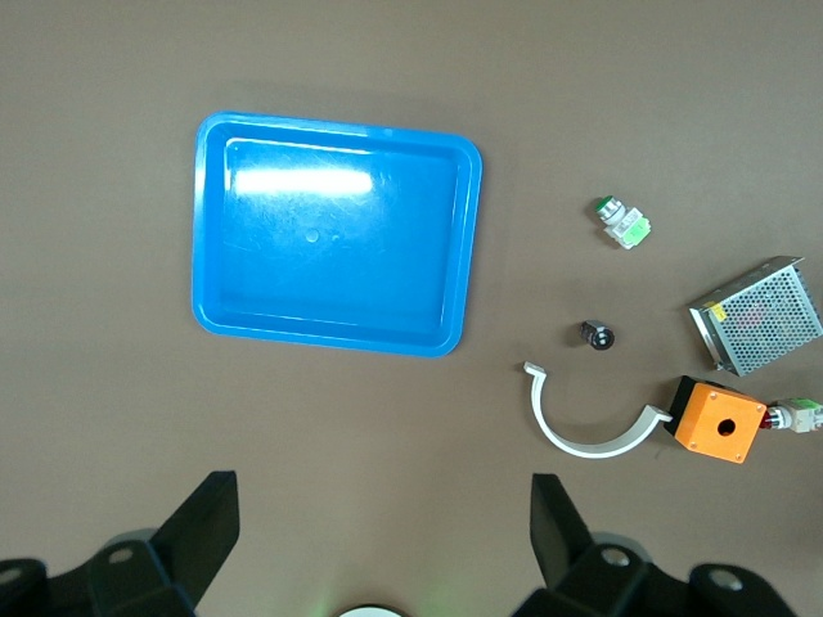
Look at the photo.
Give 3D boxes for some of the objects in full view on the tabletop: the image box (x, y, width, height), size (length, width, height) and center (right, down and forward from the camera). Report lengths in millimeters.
- black cylindrical part: [580, 320, 35, 31], [29, 28, 54], [221, 29, 605] mm
- orange black box: [665, 375, 101, 89], [87, 83, 63], [371, 131, 614] mm
- blue plastic tray: [193, 112, 289, 245], [330, 261, 28], [-93, -85, 606] mm

